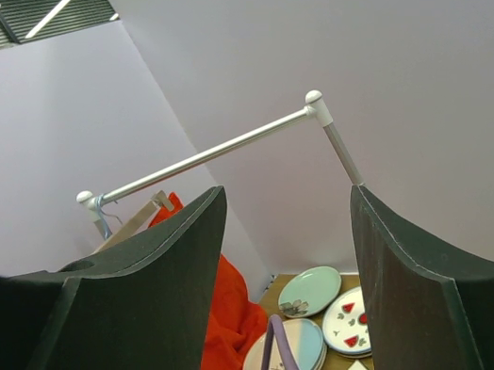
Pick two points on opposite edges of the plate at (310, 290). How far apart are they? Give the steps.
Actual span ~ 18.8 cm
Opposite edges: (285, 314), (335, 269)
Span in the image = sqrt((335 - 285)**2 + (314 - 269)**2) = 67 px
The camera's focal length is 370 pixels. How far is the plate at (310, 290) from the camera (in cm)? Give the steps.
Distance = focal length * actual span / span in the image = 370 * 18.8 / 67 = 103.8 cm
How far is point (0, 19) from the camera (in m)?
2.580
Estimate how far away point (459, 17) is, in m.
0.661
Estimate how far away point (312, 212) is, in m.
1.048
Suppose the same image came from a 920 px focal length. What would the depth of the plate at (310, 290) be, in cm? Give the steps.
Distance = focal length * actual span / span in the image = 920 * 18.8 / 67 = 258.1 cm
